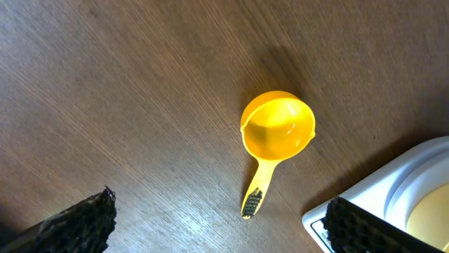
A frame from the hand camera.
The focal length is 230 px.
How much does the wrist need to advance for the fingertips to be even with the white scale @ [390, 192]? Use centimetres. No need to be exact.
About 12 cm, forward only.

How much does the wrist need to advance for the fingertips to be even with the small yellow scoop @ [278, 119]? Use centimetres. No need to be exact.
About 13 cm, forward only.

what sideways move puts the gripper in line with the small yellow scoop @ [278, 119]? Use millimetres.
53 mm right, more or less.

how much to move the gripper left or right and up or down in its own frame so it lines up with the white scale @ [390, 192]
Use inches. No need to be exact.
Go 7 in right and 4 in down.

